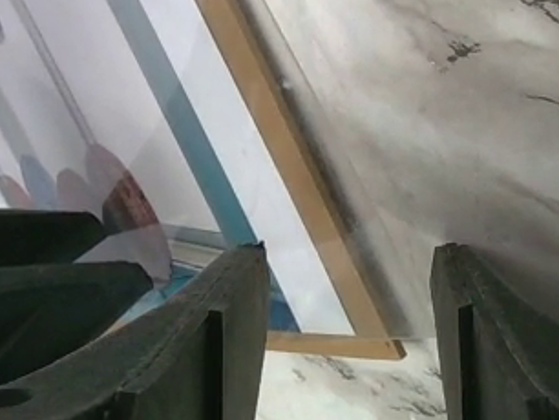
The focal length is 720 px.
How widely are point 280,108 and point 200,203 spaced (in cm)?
6.3

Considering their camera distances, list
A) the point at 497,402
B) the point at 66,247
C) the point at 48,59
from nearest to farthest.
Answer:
the point at 497,402, the point at 48,59, the point at 66,247

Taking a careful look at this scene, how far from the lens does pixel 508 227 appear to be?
0.438ft

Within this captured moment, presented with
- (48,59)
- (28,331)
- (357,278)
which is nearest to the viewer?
(357,278)

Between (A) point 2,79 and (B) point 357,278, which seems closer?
(B) point 357,278

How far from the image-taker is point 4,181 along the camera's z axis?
401 millimetres

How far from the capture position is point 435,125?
13.6 centimetres

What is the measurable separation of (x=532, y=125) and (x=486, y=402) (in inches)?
2.03

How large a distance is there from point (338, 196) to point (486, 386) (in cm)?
8.9

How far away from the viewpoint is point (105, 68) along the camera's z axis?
0.766ft

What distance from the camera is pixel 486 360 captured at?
0.088 metres

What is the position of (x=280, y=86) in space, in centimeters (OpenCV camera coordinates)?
(0.0, -2.9, 16.9)

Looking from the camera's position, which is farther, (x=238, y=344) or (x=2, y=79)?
(x=2, y=79)

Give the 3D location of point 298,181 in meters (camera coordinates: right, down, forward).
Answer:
(0.005, -0.007, 0.177)

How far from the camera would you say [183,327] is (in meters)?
0.101

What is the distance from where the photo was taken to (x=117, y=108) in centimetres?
23.9

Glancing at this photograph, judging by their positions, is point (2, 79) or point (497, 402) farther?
point (2, 79)

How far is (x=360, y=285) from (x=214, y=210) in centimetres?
5.8

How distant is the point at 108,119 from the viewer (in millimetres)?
250

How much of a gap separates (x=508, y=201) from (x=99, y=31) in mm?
144

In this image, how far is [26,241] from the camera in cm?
28.9

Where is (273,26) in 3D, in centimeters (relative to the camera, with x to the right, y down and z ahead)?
(-0.1, -4.1, 16.1)

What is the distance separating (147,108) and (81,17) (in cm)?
3.7
